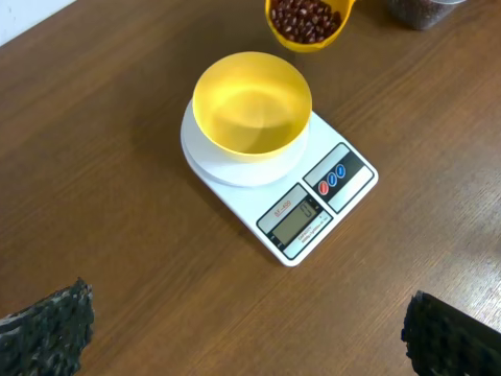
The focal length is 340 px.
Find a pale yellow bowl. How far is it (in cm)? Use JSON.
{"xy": [252, 95], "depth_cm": 39.2}
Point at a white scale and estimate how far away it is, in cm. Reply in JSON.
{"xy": [289, 193], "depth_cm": 37.5}
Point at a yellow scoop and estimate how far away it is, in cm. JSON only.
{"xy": [310, 47], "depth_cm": 37.3}
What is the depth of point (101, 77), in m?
0.450
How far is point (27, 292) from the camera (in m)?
0.358
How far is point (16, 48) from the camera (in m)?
0.463
